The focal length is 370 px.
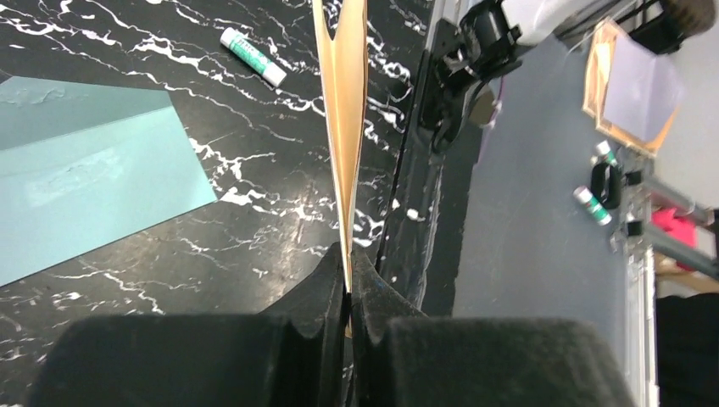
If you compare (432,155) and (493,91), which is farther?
(493,91)

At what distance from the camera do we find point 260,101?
43.0 centimetres

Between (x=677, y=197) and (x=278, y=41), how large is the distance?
84.2 cm

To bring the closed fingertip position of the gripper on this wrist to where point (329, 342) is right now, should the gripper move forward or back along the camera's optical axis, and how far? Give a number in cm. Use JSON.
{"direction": "back", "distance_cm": 8.2}

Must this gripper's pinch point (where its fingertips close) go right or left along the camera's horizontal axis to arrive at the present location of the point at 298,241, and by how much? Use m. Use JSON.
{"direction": "left", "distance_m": 0.059}

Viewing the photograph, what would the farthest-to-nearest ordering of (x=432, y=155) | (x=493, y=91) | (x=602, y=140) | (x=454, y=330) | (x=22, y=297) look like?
(x=602, y=140) > (x=493, y=91) > (x=432, y=155) > (x=22, y=297) > (x=454, y=330)

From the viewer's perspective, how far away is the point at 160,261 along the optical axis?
35.3 cm

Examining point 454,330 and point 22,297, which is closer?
point 454,330

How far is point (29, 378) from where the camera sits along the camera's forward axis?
11.69 inches

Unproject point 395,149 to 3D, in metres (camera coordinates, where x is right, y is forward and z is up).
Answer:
(0.058, 0.499, 0.078)

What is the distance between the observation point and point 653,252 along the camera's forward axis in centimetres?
73.6

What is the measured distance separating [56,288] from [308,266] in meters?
0.23

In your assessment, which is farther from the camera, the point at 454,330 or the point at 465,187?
the point at 465,187

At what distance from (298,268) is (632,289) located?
25.11 inches

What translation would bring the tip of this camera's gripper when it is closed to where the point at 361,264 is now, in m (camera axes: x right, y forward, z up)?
(0.005, -0.032, -0.001)

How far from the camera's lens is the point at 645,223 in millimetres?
688

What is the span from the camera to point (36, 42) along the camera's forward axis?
34.5 cm

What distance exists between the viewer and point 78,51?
358 millimetres

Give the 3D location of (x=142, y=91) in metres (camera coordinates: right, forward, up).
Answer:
(-0.218, 0.375, 0.119)

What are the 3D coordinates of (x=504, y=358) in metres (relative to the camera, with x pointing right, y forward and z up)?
(0.013, 0.031, -0.013)

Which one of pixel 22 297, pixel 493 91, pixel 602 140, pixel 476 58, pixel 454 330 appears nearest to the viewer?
pixel 454 330

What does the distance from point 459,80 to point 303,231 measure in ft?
0.99

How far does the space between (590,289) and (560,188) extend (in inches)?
7.00

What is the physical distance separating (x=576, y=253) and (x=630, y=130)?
1.068 ft

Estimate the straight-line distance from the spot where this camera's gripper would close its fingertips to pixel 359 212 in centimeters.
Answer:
30.7

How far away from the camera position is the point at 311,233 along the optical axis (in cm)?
42.4

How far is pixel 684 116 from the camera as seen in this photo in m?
1.90
